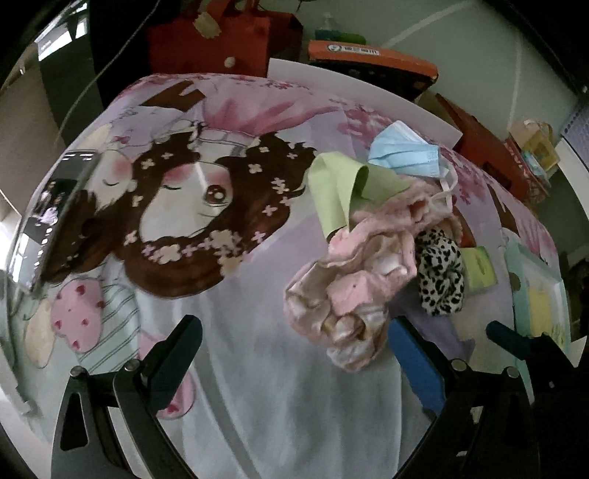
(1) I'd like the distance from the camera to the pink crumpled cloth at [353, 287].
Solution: about 0.111 metres
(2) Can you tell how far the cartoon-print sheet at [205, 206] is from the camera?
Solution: about 0.166 metres
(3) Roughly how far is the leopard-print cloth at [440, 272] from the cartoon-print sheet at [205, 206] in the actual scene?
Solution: about 0.178 metres
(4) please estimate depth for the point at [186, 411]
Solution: about 0.103 metres
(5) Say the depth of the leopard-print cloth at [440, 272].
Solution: about 0.128 metres
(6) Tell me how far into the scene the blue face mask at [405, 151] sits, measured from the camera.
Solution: about 0.176 metres
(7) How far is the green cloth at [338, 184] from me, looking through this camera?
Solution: about 0.124 metres
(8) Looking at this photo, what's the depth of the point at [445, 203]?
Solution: about 0.148 metres
